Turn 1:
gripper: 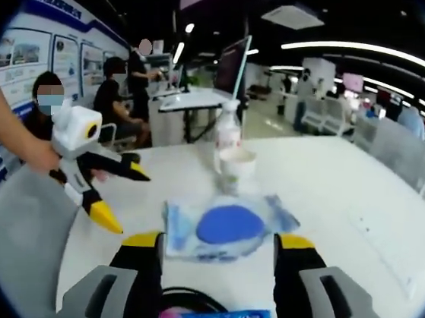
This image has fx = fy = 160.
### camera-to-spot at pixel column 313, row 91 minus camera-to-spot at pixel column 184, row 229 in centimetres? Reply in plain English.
210.6 cm, approximately.

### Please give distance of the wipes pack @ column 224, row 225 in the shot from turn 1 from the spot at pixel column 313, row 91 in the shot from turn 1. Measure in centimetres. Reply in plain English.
It's about 308.2 cm.

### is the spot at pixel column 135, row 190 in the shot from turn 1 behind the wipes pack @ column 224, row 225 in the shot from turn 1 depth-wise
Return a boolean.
true

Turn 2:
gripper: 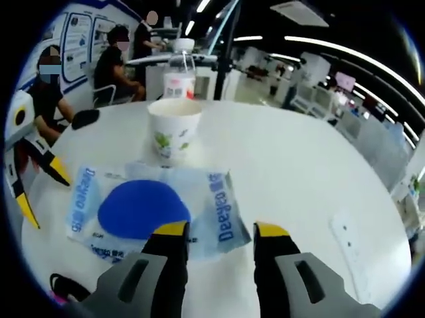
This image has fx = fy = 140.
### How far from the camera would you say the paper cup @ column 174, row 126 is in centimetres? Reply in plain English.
It's 15.3 cm away.

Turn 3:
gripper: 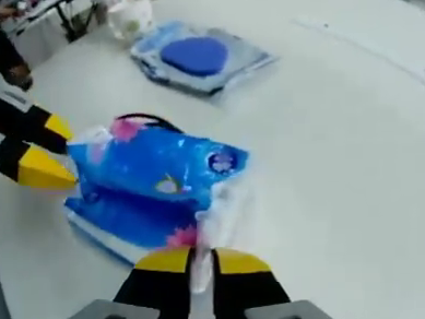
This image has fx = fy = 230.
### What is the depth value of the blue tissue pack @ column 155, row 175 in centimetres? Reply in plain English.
Roughly 15.9 cm from the viewpoint.

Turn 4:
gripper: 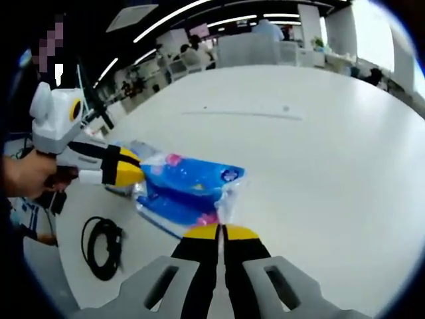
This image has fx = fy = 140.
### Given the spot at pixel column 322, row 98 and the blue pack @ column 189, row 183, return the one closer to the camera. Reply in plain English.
I'd say the blue pack @ column 189, row 183.

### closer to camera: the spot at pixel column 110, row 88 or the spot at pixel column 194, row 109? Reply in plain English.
The spot at pixel column 194, row 109 is closest.

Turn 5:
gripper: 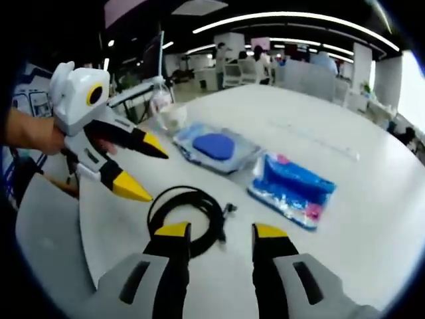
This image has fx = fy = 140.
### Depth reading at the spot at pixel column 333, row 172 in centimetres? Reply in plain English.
Depth: 22.2 cm.

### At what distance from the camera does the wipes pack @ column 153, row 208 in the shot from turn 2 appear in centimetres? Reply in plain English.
Around 13.3 cm.

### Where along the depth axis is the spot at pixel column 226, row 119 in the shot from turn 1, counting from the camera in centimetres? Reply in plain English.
It's 34.3 cm away.

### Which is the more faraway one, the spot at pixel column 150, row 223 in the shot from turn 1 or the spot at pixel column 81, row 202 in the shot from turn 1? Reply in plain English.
The spot at pixel column 150, row 223 in the shot from turn 1 is the more distant one.

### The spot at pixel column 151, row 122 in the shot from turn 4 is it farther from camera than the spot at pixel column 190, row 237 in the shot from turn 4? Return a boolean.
true

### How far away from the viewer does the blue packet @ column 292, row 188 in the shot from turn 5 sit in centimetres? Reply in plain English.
About 19.4 cm from the camera.

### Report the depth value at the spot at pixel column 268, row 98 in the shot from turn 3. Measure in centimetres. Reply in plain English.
About 23.3 cm.

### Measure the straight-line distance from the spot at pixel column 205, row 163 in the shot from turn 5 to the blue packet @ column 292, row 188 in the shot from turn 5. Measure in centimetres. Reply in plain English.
I get 16.2 cm.

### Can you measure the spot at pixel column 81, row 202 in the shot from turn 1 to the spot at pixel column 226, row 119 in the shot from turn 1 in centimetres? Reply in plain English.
roughly 30.9 cm

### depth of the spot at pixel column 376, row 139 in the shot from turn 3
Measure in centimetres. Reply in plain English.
18.4 cm from the camera.

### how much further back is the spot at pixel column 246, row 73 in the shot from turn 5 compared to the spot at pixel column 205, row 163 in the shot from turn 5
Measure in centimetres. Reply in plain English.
Something like 193.2 cm.

